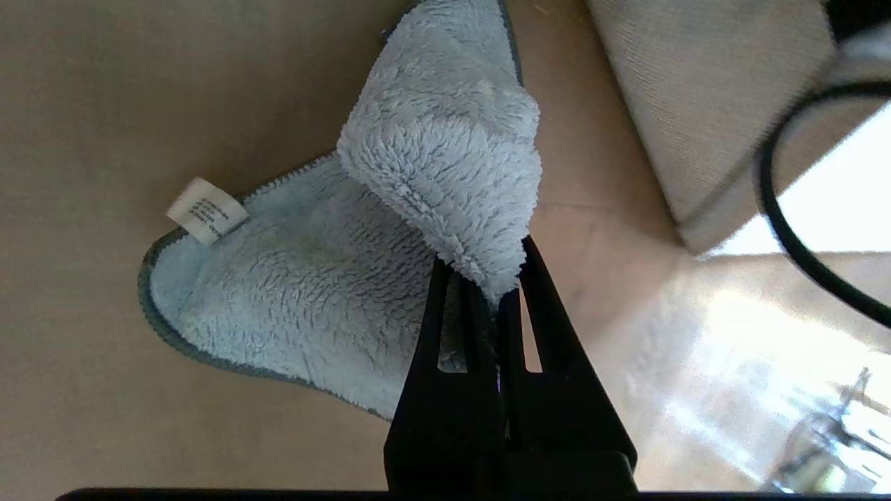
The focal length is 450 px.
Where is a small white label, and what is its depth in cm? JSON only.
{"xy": [207, 210], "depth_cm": 17.9}
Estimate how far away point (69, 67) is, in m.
0.157
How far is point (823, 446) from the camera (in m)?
1.244
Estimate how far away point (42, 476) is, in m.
0.203
